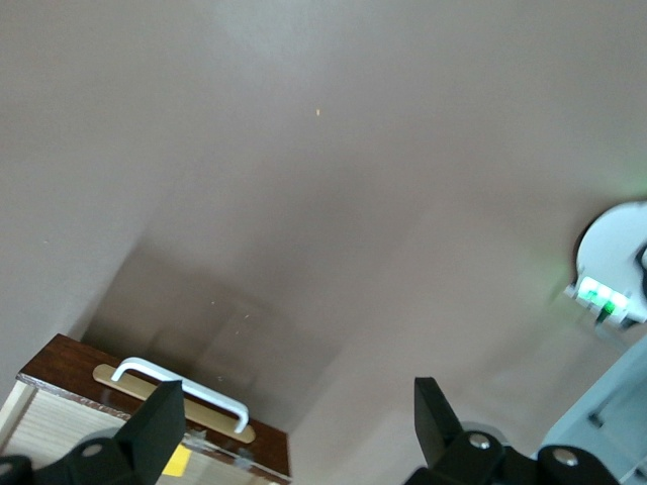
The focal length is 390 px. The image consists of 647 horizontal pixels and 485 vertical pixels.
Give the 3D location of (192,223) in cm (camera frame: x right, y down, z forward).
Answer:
(-18.3, -2.8, 53.7)

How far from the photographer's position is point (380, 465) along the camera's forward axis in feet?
2.415

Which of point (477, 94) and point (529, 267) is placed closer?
point (477, 94)

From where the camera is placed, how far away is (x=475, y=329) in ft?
2.147

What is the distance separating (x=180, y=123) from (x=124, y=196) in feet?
0.404

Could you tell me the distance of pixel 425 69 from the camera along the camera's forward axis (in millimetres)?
505

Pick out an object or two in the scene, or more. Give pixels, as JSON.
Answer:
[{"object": "block", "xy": [177, 460]}, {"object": "handle", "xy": [182, 389]}]

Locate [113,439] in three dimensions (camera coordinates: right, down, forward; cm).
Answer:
(-6.2, 5.7, 11.3)

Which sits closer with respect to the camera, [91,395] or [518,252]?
[91,395]

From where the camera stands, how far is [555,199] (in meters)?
0.589

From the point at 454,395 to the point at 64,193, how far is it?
0.691 meters

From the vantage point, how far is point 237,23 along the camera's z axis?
46.2cm

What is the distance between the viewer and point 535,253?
2.025ft

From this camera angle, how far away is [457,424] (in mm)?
116

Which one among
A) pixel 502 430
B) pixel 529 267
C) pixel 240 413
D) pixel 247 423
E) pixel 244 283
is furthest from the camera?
pixel 502 430

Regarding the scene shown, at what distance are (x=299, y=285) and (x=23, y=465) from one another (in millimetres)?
492

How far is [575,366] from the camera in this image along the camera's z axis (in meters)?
0.710

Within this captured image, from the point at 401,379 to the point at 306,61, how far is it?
0.521 meters
